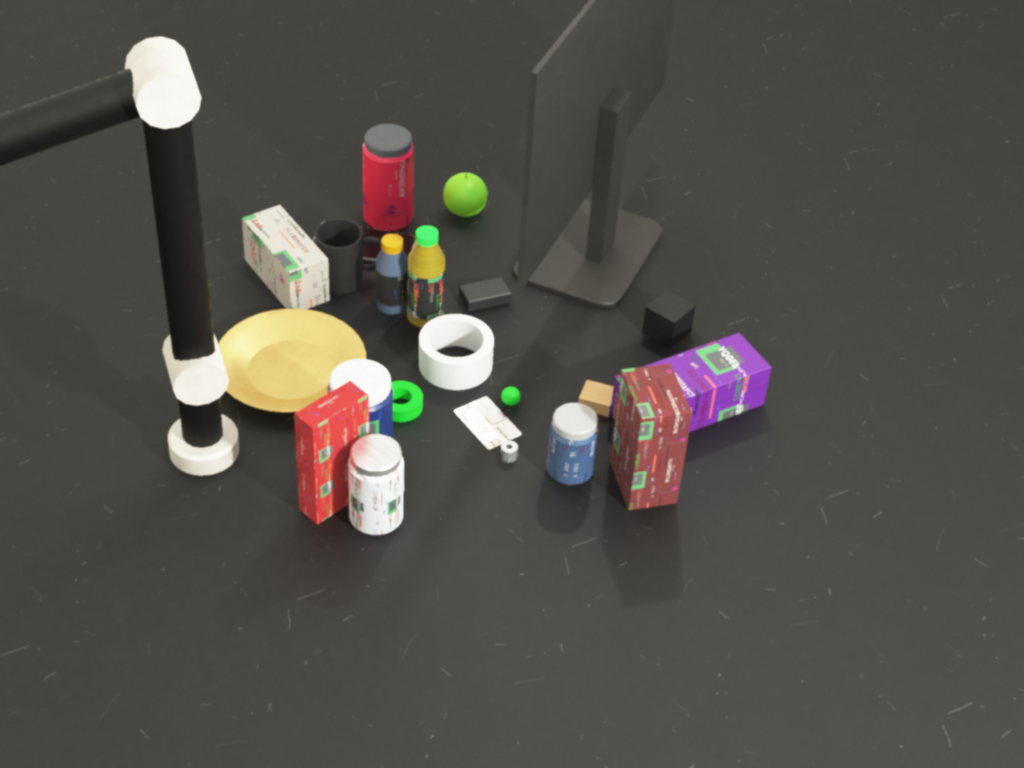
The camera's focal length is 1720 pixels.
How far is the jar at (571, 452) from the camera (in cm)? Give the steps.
Physical size ≈ 10.8 cm
Endpoints: (569, 484), (576, 403)
Size in the image = √((576 − 569)² + (484 − 403)²) = 81 px
Distance from the camera = focal length × physical size / size in the image = 1720 × 10.8 / 81 = 229.3 cm
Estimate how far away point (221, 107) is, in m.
2.80
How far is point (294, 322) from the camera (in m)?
2.41
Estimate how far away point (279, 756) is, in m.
1.91
